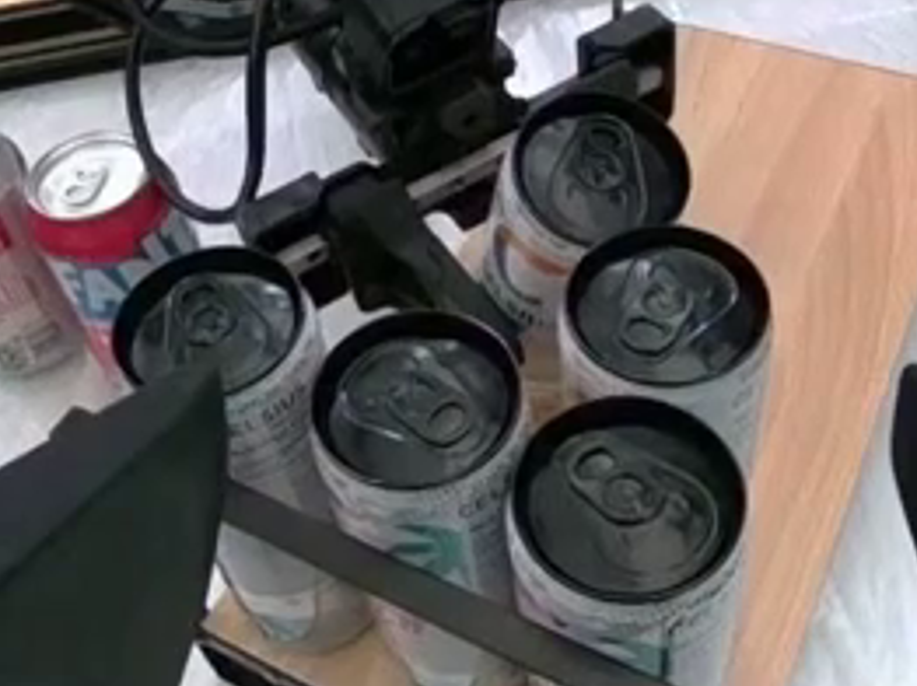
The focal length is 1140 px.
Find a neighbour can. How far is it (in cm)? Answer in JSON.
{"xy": [666, 306], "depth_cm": 30.3}
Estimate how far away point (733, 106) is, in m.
0.58
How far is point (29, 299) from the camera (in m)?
0.52
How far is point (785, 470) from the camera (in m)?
0.43
